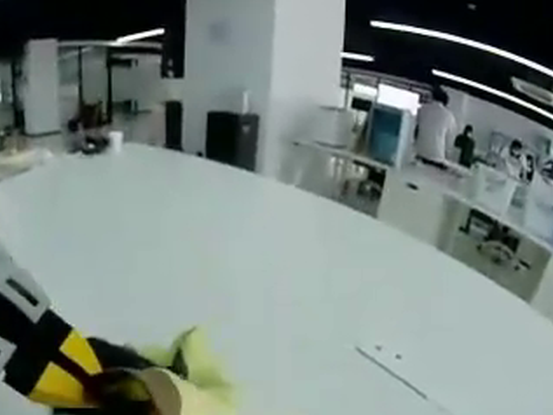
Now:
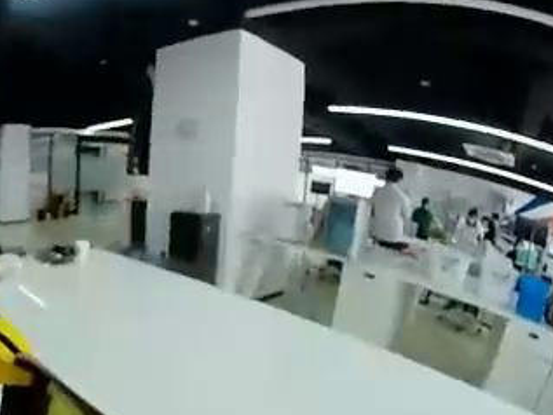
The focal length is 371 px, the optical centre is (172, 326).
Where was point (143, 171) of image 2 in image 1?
[178, 74]
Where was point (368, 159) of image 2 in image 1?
[411, 81]
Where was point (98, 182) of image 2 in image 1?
[131, 92]
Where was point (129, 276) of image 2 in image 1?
[166, 164]
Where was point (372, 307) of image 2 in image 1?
[415, 222]
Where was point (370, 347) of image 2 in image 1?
[422, 245]
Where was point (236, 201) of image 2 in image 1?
[275, 104]
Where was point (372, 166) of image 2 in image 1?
[415, 88]
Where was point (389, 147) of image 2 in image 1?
[434, 71]
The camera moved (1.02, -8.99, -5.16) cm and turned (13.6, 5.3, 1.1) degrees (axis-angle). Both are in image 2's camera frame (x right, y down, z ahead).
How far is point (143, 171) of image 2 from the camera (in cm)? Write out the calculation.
Same point in image 1: (178, 74)
Lens distortion: too large to triangulate
Depth ≈ 342.8 cm
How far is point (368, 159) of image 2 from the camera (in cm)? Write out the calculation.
Same point in image 1: (411, 81)
Lens distortion: too large to triangulate
Depth ≈ 531.7 cm
